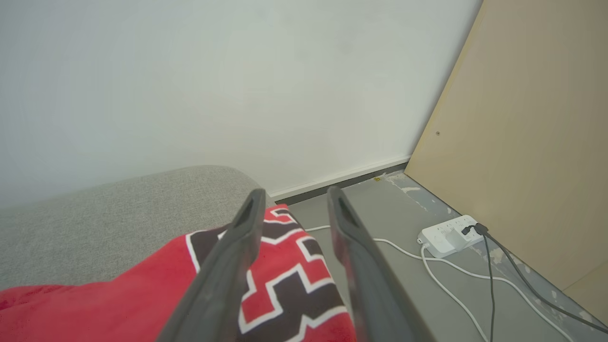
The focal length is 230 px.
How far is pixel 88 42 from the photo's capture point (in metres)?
0.311

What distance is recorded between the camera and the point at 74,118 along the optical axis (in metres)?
0.349

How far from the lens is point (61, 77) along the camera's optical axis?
0.318m

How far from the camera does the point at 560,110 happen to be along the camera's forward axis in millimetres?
487

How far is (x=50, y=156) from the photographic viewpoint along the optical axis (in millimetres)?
361

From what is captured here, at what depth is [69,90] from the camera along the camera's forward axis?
0.330 m

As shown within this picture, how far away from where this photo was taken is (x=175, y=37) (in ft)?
1.175

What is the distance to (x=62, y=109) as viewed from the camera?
33.8cm

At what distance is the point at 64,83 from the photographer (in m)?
0.323

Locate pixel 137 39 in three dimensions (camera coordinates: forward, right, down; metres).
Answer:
(0.337, -0.245, -0.194)

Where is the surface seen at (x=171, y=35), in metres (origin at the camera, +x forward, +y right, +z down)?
(0.354, -0.202, -0.208)

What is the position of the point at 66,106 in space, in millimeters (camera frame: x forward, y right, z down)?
(337, -356, -96)
